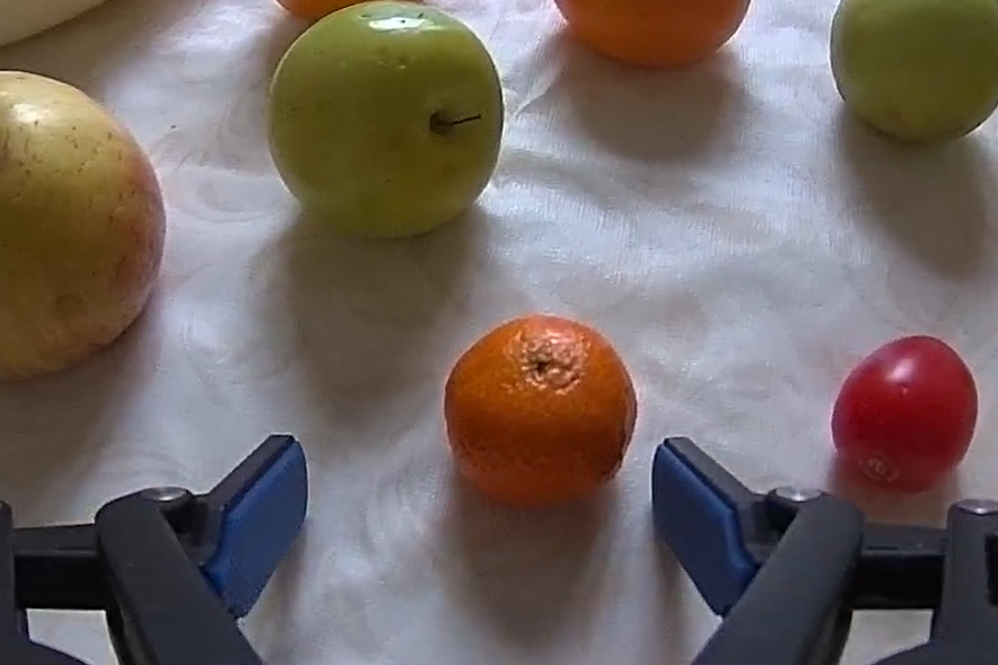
<question>Let me know the depth of the red tomato. Tell me briefly.</question>
<answer>Estimated at 14.2 centimeters.</answer>
<question>Before I do anything, I need to know how wide the small mandarin is. Tell me briefly.</question>
<answer>That'd be about 3.5 centimeters.</answer>
<question>What's farther from the viewpoint: the green apple or the small mandarin? Tell me briefly.</question>
<answer>My answer is the green apple.</answer>
